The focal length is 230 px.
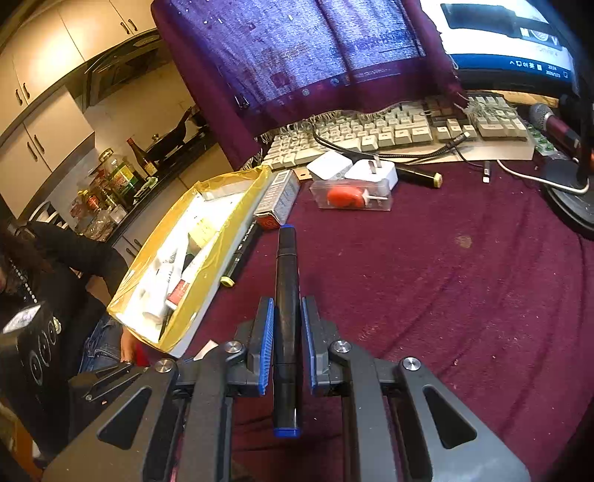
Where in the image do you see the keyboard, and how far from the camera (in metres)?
(390, 134), 0.247 metres

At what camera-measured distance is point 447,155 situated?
20.2 cm

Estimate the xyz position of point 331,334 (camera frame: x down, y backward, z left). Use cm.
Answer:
(3.7, -8.8, -1.9)

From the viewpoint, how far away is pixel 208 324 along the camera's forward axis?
0.696 ft

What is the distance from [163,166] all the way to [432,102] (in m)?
1.221

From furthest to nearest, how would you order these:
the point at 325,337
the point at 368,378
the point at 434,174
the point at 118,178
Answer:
the point at 118,178 → the point at 434,174 → the point at 325,337 → the point at 368,378

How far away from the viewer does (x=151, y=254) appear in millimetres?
337

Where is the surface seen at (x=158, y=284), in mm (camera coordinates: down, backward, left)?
(50, -247, 156)

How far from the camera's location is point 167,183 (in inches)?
36.21

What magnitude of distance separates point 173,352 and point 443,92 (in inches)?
16.56

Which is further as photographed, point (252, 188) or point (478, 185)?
point (252, 188)

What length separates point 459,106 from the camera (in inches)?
7.08

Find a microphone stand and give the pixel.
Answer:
(568,200)

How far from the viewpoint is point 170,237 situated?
0.370m

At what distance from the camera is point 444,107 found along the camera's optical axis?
21.5 centimetres

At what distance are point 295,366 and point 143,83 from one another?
180.7 cm

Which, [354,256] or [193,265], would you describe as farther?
[193,265]

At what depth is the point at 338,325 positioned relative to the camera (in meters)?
0.150

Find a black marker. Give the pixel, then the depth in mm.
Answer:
(287, 297), 125 mm

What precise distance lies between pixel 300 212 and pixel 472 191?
7.55 inches
